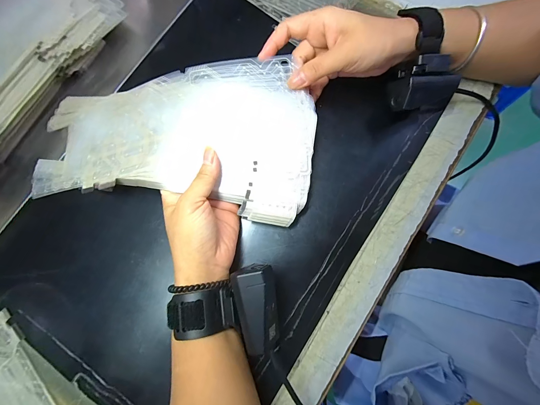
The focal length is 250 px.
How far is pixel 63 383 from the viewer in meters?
0.25

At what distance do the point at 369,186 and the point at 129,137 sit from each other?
260 millimetres

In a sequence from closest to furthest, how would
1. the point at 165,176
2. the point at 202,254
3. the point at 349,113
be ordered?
1. the point at 202,254
2. the point at 165,176
3. the point at 349,113

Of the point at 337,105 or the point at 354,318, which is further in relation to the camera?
the point at 337,105

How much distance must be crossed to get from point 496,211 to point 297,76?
219mm

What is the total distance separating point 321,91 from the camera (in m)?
0.29

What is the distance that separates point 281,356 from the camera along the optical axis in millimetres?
244

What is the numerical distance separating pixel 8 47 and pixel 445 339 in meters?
0.51

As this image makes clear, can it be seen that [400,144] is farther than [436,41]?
Yes

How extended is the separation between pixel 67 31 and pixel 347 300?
0.42 meters

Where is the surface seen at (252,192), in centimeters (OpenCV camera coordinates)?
(-1.7, -1.0, 24.8)

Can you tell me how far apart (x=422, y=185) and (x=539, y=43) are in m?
0.17

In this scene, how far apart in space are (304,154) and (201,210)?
0.12m

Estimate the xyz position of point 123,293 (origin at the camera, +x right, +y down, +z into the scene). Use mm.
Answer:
(-155, 96, 262)

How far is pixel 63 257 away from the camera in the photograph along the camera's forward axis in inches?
10.70

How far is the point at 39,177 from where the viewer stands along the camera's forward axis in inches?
10.76

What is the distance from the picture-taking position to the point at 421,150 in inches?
11.23

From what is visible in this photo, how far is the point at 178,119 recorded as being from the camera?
0.25 m

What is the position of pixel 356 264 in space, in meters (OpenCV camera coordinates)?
(0.092, 0.066, 0.264)

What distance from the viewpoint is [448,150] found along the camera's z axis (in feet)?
0.93

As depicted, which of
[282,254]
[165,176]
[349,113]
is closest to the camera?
[165,176]

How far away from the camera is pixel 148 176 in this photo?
238 mm
